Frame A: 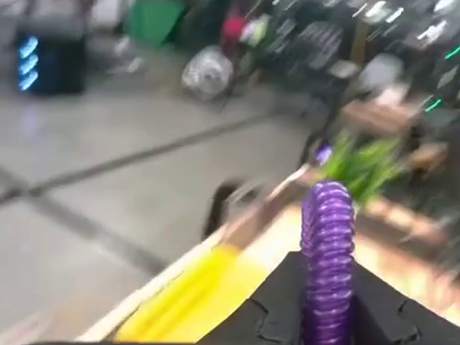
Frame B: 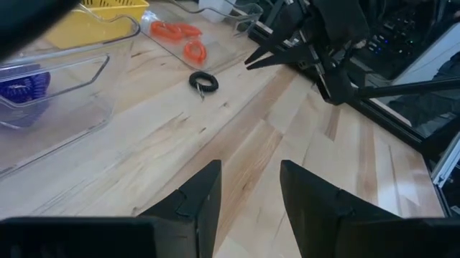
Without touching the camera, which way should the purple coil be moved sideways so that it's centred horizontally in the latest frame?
right
